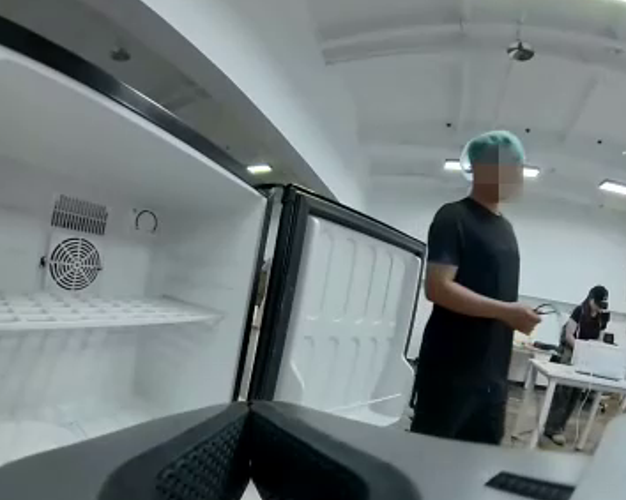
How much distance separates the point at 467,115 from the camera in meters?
3.067

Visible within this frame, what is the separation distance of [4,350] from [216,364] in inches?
12.68

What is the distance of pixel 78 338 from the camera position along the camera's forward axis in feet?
0.993

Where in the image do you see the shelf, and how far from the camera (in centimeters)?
[69,318], 18.0 centimeters

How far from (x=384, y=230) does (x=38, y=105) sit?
542 mm

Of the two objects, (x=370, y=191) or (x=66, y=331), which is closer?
(x=66, y=331)

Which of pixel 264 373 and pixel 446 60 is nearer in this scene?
pixel 264 373

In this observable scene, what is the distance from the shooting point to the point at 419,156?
3982 mm

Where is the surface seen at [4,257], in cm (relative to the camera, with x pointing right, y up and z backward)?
(-37.6, 0.1, -19.5)

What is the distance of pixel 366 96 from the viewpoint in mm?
3079

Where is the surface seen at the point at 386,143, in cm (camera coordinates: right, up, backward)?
(112.6, 157.6, -397.1)

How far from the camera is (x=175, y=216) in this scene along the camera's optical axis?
447mm

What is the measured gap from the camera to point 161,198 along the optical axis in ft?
1.284

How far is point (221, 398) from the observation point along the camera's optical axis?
37.3cm

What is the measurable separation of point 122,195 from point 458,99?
3.600 metres

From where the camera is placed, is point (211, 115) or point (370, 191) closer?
point (211, 115)

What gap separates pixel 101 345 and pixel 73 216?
0.225m

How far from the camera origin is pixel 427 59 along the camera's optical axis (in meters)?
2.398
